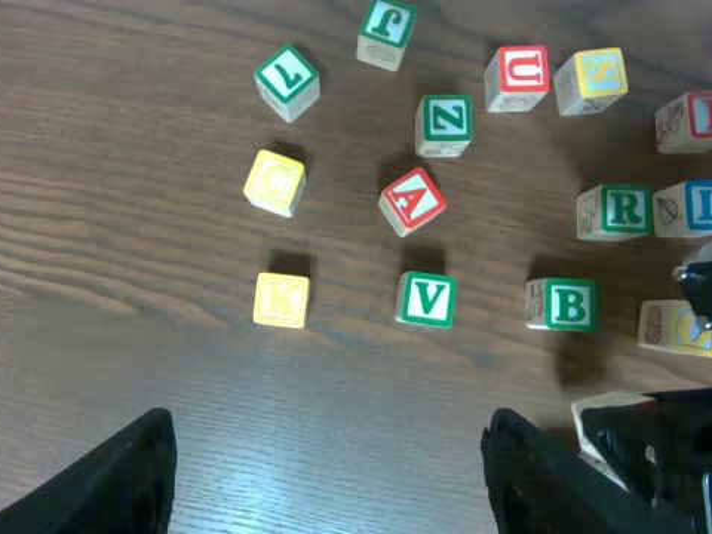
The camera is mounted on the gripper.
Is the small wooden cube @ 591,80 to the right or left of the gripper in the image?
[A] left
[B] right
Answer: B
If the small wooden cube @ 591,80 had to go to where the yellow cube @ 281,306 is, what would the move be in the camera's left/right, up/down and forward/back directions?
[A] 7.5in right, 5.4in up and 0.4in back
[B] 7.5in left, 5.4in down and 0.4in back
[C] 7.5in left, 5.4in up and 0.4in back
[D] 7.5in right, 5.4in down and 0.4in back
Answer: B
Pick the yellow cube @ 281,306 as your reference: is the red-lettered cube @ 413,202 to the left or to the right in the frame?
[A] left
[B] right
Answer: B
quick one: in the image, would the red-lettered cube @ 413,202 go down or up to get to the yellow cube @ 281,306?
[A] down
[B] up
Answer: A
